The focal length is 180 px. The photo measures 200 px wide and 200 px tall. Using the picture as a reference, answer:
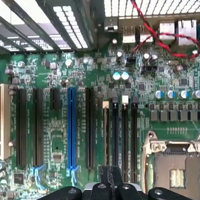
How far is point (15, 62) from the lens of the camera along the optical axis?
217 mm

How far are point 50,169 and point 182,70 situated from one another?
0.617ft

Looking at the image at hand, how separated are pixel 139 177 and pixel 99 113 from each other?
0.084 m

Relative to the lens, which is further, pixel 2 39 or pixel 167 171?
pixel 167 171

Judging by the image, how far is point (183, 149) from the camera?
199mm

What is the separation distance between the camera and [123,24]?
0.608 ft

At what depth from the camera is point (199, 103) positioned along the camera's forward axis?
0.199 metres

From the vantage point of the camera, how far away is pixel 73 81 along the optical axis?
8.33 inches

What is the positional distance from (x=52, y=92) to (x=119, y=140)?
92 millimetres

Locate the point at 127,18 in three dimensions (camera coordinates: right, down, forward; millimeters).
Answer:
(26, -77, 173)

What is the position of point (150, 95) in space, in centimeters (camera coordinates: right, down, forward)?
(5.6, -0.5, 20.4)

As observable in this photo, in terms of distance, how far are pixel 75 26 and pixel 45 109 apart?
10.8 cm

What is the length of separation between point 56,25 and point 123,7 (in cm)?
6.0

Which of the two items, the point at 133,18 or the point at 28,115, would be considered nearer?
the point at 133,18

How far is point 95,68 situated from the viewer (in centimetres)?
21.0

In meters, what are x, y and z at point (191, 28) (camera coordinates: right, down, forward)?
(0.087, -0.068, 0.174)

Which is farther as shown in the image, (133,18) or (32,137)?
(32,137)

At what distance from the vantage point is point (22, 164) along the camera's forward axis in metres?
0.203

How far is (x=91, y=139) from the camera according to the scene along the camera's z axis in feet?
0.660

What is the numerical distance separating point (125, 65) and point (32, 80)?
0.365 ft

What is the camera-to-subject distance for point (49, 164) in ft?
0.689
